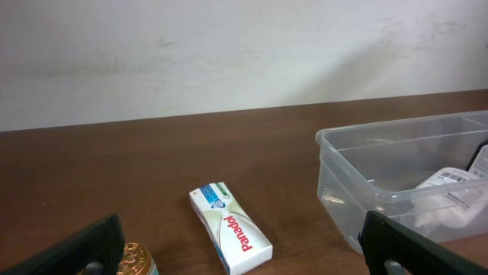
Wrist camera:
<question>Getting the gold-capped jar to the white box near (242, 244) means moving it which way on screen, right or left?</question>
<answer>right</answer>
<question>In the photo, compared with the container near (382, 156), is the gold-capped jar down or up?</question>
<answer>down</answer>
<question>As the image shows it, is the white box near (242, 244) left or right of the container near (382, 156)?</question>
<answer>left</answer>
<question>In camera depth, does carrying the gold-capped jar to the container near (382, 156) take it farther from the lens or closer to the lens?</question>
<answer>farther</answer>
